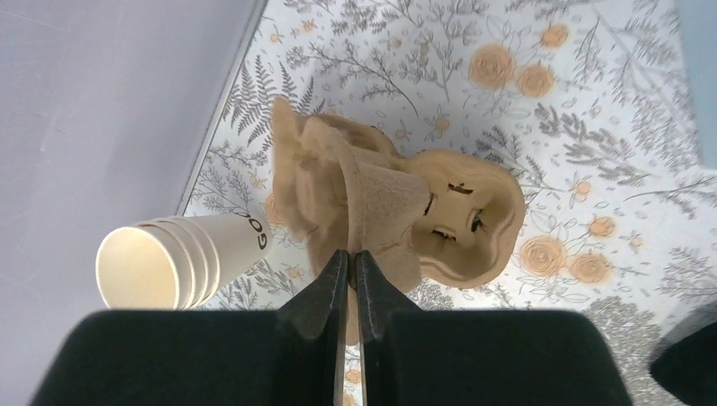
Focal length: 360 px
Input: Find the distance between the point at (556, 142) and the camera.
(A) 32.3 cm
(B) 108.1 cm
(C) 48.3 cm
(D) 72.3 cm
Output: (A)
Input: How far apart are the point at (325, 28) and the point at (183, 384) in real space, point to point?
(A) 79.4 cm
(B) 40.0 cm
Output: (B)
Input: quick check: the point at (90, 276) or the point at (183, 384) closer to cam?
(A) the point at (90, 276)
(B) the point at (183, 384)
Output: (B)
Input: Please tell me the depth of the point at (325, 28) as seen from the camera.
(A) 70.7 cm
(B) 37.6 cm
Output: (B)
